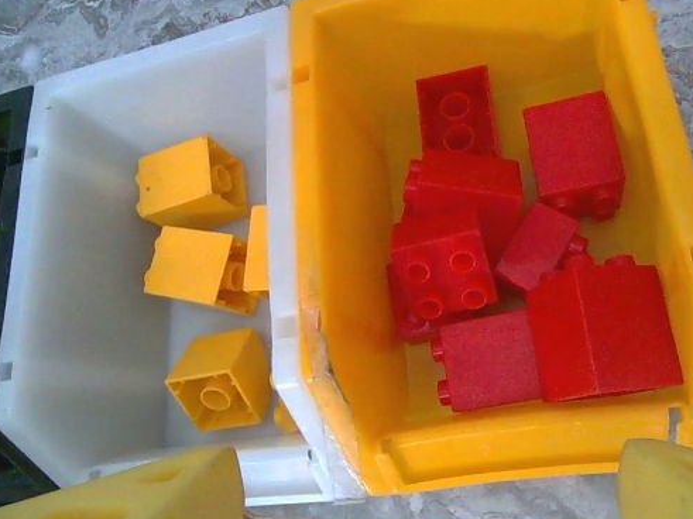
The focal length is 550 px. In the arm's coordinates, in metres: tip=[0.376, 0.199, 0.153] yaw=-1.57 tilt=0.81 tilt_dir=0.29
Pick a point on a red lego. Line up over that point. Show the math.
Red lego: at (577, 162)
Going straight down, the gripper lands at: (513, 456)
Gap right in the picture ≈ 0.031 m
Gap up in the picture ≈ 0.103 m
Picture right, in the arm's axes = (cos(yaw), sin(yaw)) = (cos(-1.57), sin(-1.57)) = (0.001, -1.000)
Picture up, in the arm's axes = (-sin(yaw), cos(yaw)) = (1.000, 0.001)
Move = gap right * picture right + gap up * picture up = 0.031 * (0.001, -1.000) + 0.103 * (1.000, 0.001) = (0.103, -0.031) m
Goal = tip + move = (0.376, 0.199) + (0.103, -0.031) = (0.479, 0.168) m
Distance to move = sqrt(0.103^2 + (-0.031)^2) = 0.108 m
Lined up before the move (within 0.02 m)? 0.108 >= 0.02, so no
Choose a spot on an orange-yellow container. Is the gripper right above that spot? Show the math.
Orange-yellow container: at (545, 6)
Going straight down, the gripper lands at: (513, 456)
Gap right in the picture ≈ 0.026 m
Gap up in the picture ≈ 0.159 m
Picture right, in the arm's axes = (cos(yaw), sin(yaw)) = (cos(-1.57), sin(-1.57)) = (0.001, -1.000)
Picture up, in the arm's axes = (-sin(yaw), cos(yaw)) = (1.000, 0.001)
Move = gap right * picture right + gap up * picture up = 0.026 * (0.001, -1.000) + 0.159 * (1.000, 0.001) = (0.159, -0.026) m
Goal = tip + move = (0.376, 0.199) + (0.159, -0.026) = (0.535, 0.173) m
Distance to move = sqrt(0.159^2 + (-0.026)^2) = 0.161 m
Lined up (within 0.02 m)? 0.161 >= 0.02, so no
